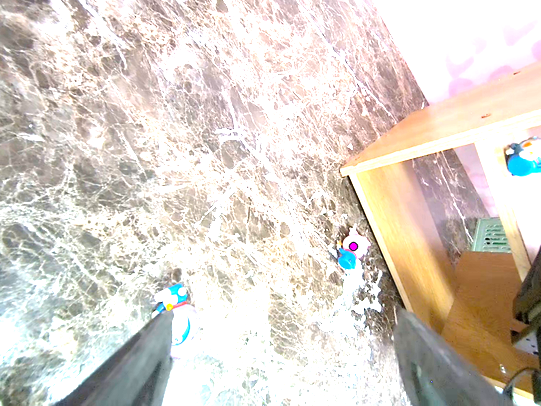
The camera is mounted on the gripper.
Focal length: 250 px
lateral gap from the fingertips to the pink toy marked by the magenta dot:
87 millimetres right
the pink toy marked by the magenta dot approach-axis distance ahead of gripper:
187 millimetres
